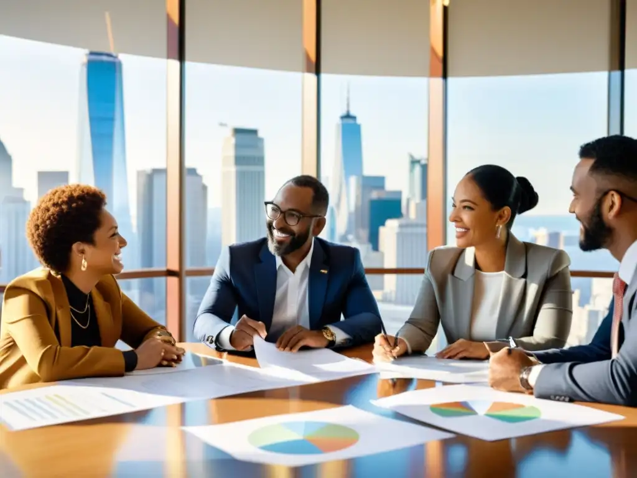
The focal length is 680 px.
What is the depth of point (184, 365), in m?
2.184
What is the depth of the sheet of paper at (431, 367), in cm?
207.6
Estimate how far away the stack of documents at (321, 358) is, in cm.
217.2
